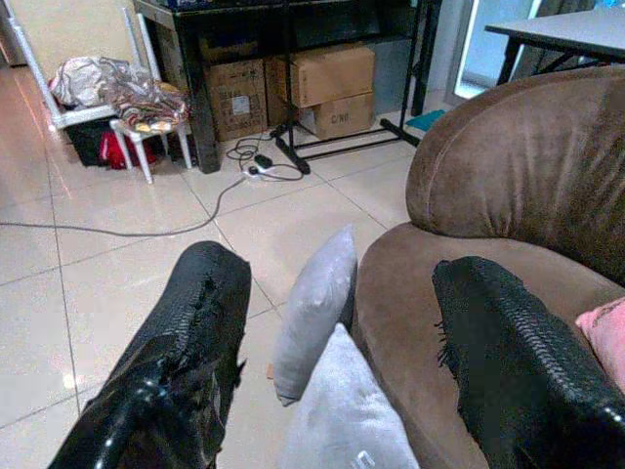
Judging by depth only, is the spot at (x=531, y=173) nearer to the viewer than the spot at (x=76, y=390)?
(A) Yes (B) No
A
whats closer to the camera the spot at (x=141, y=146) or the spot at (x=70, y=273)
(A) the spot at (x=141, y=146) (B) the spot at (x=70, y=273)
B
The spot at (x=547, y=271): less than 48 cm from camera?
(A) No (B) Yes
A
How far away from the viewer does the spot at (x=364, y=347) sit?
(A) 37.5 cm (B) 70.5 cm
B
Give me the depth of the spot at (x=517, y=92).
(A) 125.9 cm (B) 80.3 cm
B
